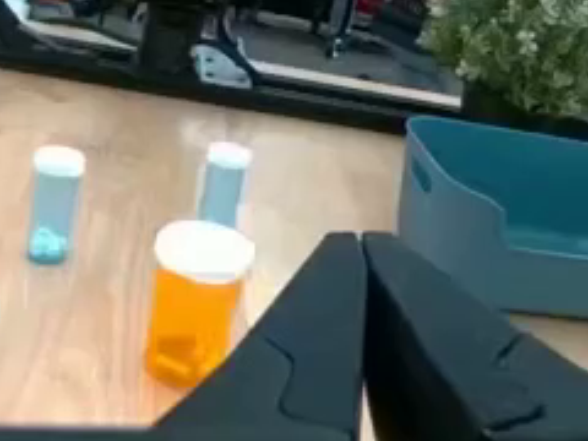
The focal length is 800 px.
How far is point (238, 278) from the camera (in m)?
0.349
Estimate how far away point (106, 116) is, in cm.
66.8
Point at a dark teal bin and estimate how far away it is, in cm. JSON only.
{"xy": [564, 229], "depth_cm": 60.9}
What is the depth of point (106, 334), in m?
0.391
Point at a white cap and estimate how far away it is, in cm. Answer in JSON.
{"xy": [207, 253], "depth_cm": 35.4}
